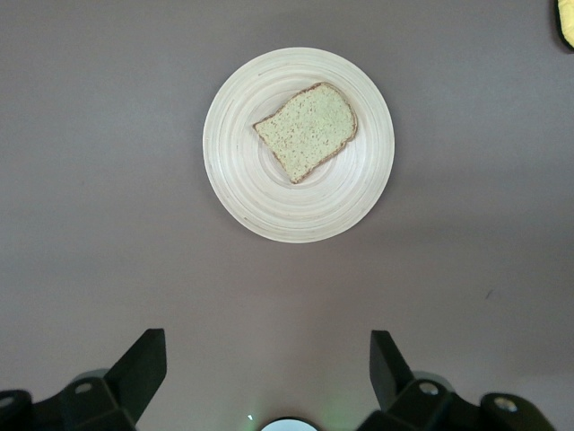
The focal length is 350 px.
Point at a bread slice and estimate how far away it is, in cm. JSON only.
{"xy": [314, 126], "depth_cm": 54.6}
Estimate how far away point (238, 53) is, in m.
0.561
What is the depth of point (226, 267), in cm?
63.6
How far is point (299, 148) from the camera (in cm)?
55.8
